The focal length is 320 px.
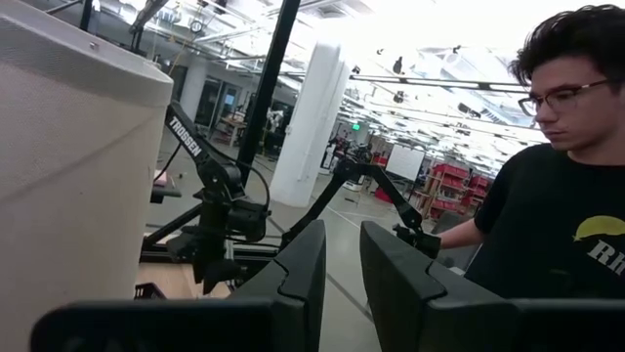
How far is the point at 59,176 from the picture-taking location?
5.82 inches

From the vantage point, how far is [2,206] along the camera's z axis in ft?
0.45

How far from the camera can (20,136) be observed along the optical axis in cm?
13.0

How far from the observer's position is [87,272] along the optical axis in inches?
7.22

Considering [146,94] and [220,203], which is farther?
[220,203]

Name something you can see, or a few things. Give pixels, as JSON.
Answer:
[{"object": "person", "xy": [557, 204]}]

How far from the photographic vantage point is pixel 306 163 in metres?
3.63

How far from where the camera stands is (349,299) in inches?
100.26

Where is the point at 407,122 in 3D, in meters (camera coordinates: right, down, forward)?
(1.413, -0.862, 4.825)

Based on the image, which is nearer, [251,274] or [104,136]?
[104,136]

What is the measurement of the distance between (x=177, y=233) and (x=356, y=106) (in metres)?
4.41

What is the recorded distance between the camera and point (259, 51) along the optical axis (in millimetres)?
4499

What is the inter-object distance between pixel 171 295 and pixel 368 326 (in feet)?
6.36

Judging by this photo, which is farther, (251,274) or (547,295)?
(251,274)

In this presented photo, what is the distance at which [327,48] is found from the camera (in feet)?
11.49

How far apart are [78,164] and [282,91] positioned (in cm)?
466.0

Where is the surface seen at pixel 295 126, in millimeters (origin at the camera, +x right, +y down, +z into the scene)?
(-224, -597, 3601)

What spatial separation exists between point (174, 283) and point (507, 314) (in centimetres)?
79.8
